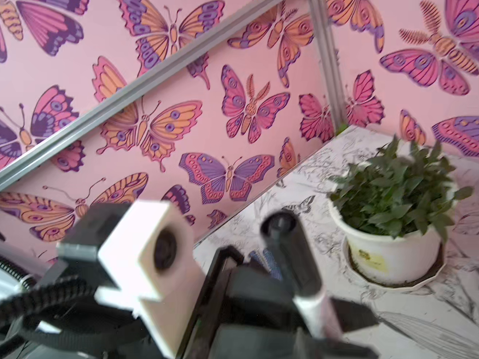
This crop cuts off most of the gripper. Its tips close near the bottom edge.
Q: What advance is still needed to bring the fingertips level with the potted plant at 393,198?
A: 21.3 centimeters or so.
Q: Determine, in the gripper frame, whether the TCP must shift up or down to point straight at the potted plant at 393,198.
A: Shift down.
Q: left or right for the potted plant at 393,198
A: I'm going with right.
